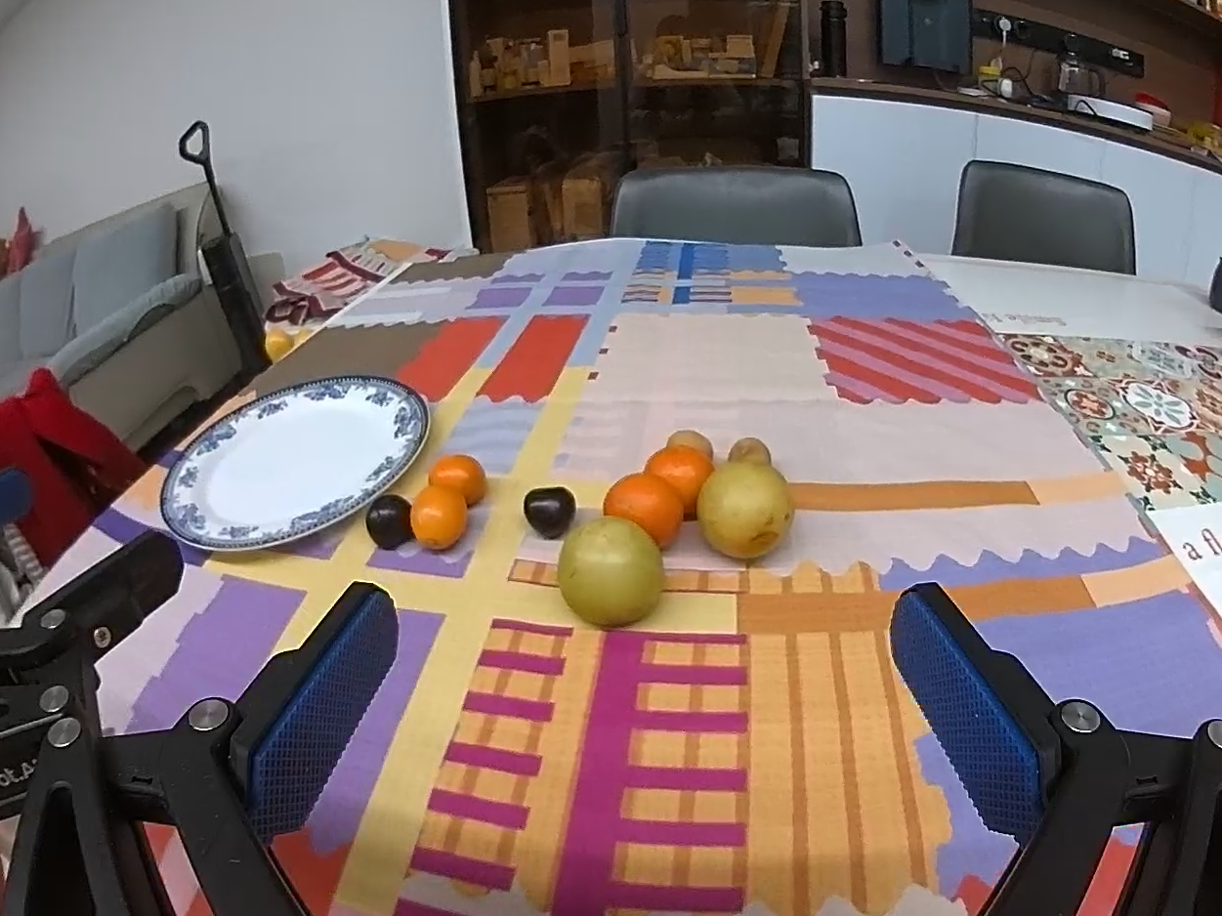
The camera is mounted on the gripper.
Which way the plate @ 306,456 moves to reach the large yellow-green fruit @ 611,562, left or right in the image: right.
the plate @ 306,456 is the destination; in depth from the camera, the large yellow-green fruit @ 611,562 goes farther
